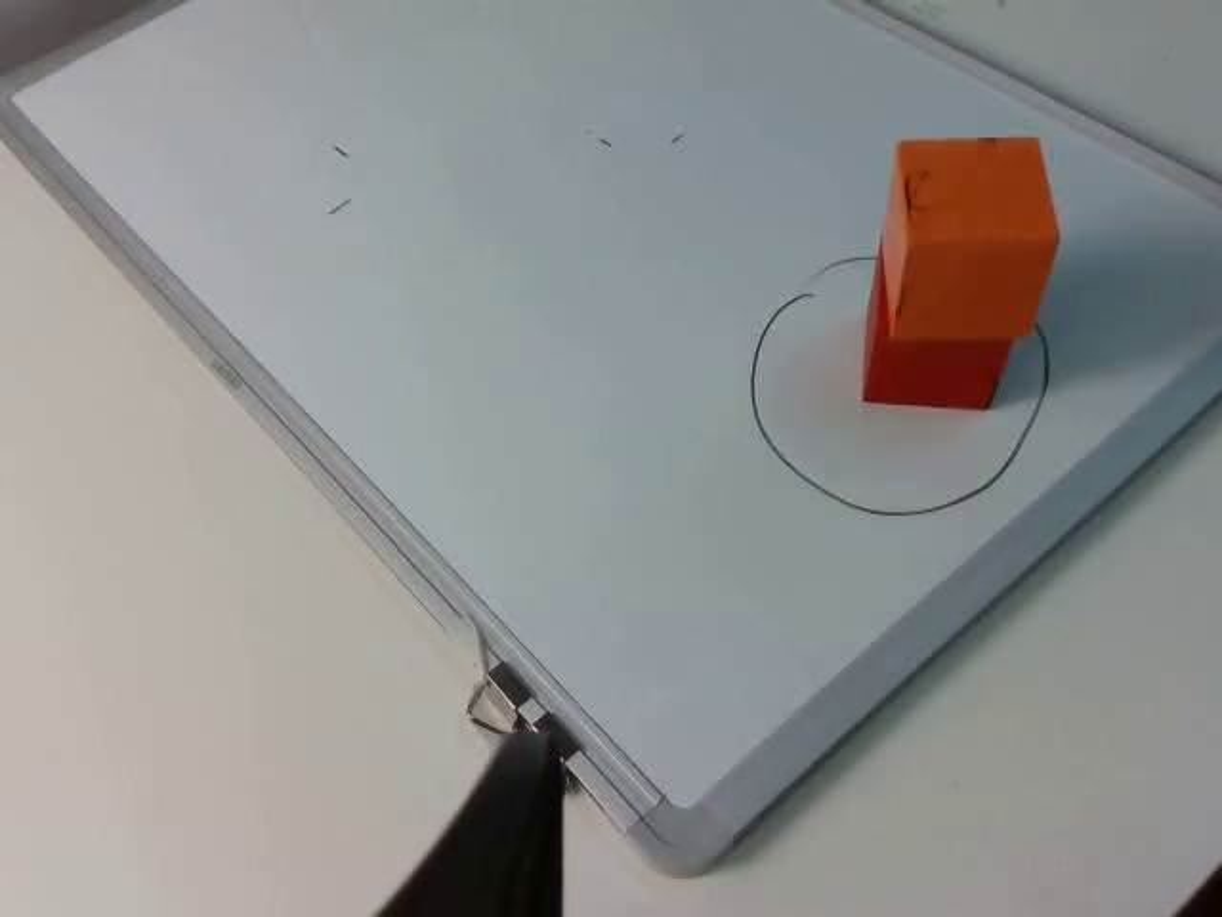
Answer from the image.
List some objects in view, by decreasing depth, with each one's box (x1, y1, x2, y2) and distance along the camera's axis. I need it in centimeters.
- whiteboard: [10, 0, 1222, 871], 52.8 cm
- red cube: [863, 254, 1012, 409], 45.7 cm
- orange cube: [882, 138, 1060, 340], 39.1 cm

